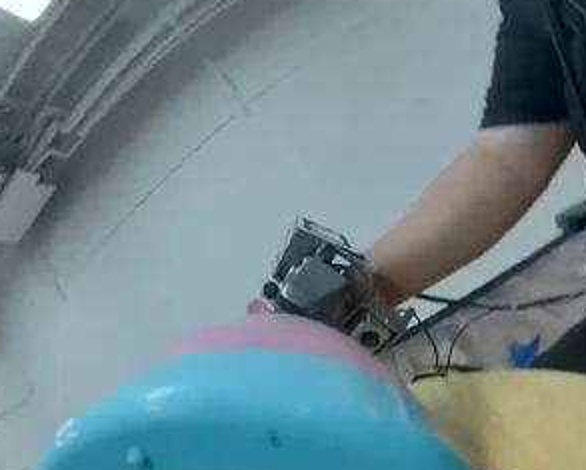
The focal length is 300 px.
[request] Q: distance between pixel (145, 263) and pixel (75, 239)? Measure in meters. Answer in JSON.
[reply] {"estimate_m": 0.97}
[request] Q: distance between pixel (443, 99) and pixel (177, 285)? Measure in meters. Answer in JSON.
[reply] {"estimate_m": 2.71}
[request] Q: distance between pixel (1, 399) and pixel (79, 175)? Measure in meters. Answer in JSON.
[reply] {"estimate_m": 3.31}
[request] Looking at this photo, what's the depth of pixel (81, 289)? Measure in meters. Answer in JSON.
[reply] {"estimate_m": 2.78}
